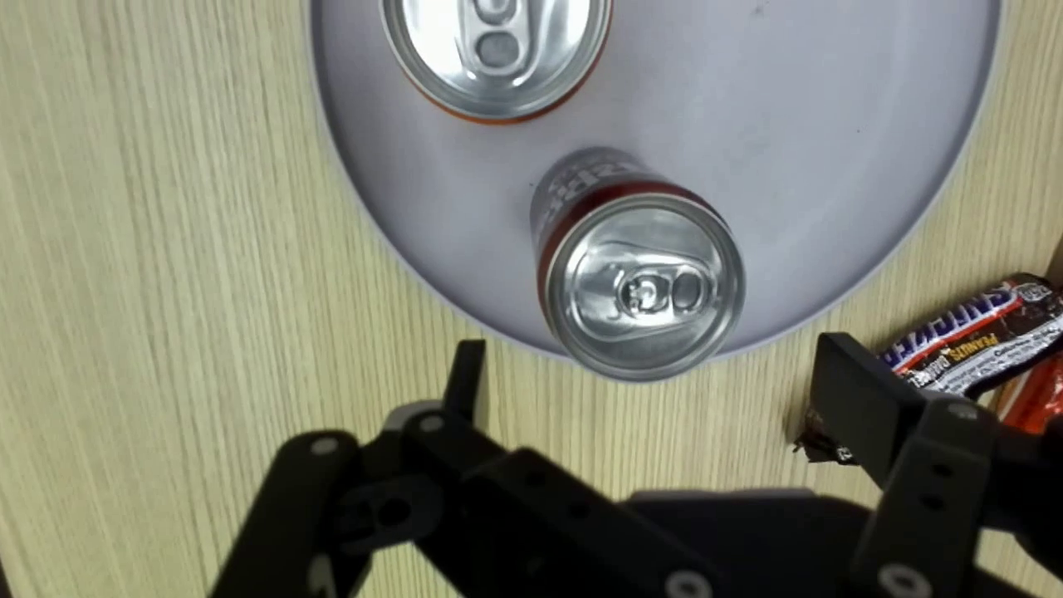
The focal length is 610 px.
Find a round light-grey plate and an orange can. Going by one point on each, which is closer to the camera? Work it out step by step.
Round light-grey plate: at (789, 167), depth: about 25.9 cm
Orange can: at (498, 50), depth: about 14.4 cm
Comparison: 14.4 < 25.9
Closer to the camera: orange can
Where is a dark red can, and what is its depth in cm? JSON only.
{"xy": [644, 282], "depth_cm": 16.3}
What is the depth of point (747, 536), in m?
0.085
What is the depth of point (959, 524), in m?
0.077
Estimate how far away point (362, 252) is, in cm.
26.4
